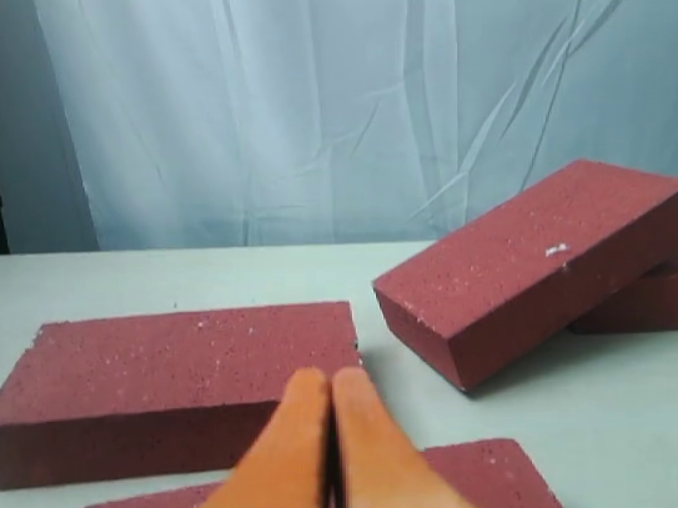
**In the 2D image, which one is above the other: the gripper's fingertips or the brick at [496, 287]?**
the brick at [496, 287]

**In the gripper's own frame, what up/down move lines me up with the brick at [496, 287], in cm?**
down by 11.1 centimetres

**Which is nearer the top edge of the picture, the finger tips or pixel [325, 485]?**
the finger tips

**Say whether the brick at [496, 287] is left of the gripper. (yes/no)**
no

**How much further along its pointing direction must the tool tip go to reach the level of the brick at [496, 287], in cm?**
approximately 31.7 centimetres

